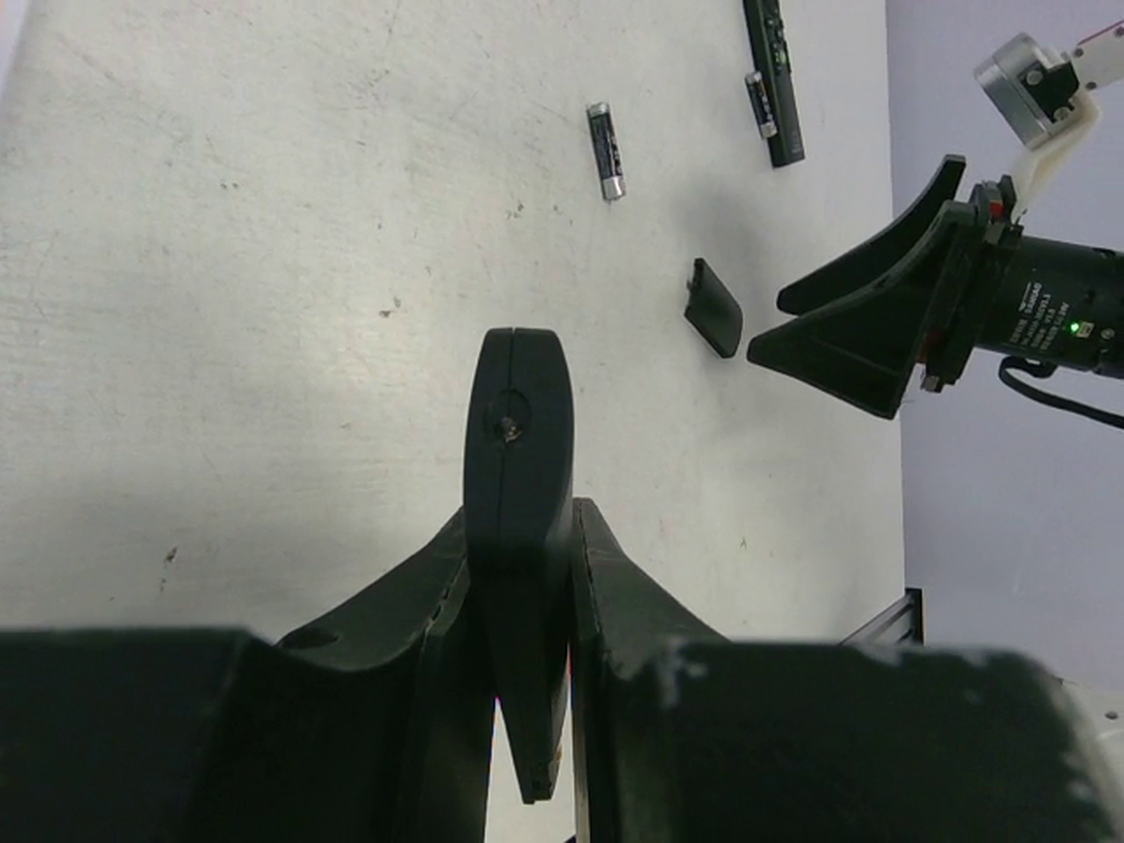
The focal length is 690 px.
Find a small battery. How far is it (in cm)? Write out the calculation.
Pixel: (606, 153)
Edge pixels: (597, 103), (616, 200)
Size in pixels = sqrt((616 - 597)^2 + (200 - 103)^2) = 99 px
Real size ≈ 4.4 cm
Distance = focal length * real size / size in pixels = 690 * 4.4 / 99 = 30.7 cm
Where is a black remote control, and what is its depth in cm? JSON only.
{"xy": [770, 86], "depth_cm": 47.3}
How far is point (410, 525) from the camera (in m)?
0.233
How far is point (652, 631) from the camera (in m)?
0.078
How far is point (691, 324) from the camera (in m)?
0.392
